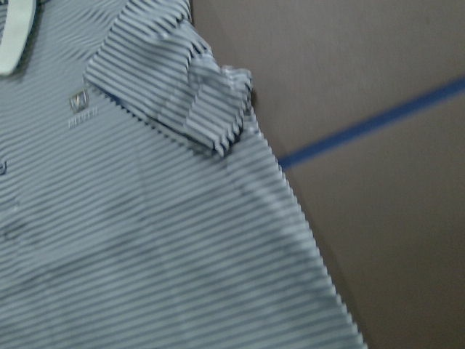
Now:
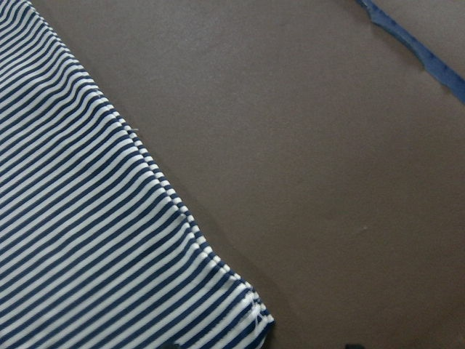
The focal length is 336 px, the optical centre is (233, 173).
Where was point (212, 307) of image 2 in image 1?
out of view
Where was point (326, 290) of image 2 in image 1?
out of view
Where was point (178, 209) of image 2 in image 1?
out of view
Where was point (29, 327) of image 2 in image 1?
out of view
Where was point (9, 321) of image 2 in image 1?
out of view
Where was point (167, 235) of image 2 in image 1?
out of view
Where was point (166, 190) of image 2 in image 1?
out of view
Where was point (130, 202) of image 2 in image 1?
out of view
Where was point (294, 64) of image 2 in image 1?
out of view
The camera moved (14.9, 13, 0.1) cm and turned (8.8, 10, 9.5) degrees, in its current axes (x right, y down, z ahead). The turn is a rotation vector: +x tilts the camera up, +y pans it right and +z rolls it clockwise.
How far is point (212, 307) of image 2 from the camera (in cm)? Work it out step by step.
Same point in image 1: out of view, so can't triangulate
Depth by eye ≈ 16.7 cm
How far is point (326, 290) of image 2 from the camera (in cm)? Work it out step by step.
Same point in image 1: out of view, so can't triangulate
Depth by eye ≈ 16.3 cm
